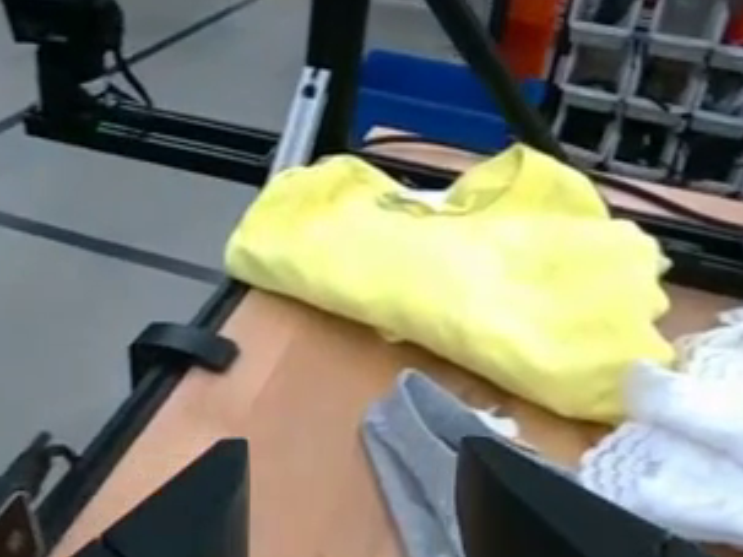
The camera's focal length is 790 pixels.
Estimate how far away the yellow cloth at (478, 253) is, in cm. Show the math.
True size: about 26.4 cm
Opposite edges: (282, 171), (653, 326)
Size in the image = sqrt((653 - 282)^2 + (326 - 171)^2) = 402 px
Distance = focal length * true size / size in the image = 790 * 26.4 / 402 = 51.9 cm
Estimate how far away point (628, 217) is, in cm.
63.0
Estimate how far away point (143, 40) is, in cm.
354.4
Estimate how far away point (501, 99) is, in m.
0.562
